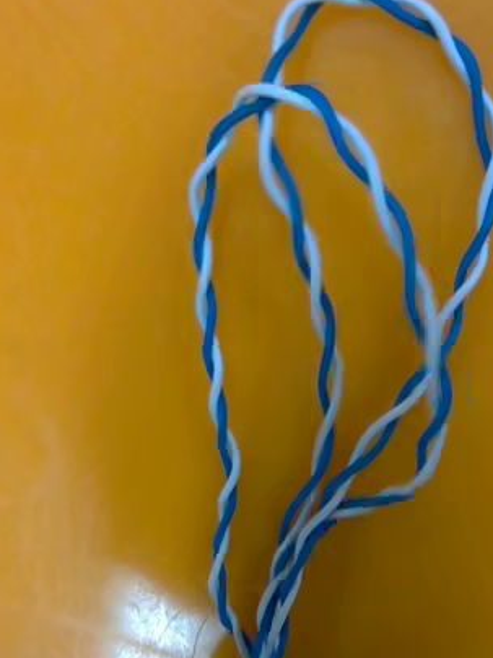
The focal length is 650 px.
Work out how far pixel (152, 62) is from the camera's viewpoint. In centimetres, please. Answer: Roughly 8.0 centimetres
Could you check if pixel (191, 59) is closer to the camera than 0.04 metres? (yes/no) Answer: No
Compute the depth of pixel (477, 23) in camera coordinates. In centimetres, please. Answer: Roughly 7.3 centimetres
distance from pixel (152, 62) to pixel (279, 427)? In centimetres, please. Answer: Roughly 4.8 centimetres
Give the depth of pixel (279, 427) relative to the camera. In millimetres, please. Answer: Roughly 86 millimetres
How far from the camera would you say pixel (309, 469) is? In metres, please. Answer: Roughly 0.087 metres
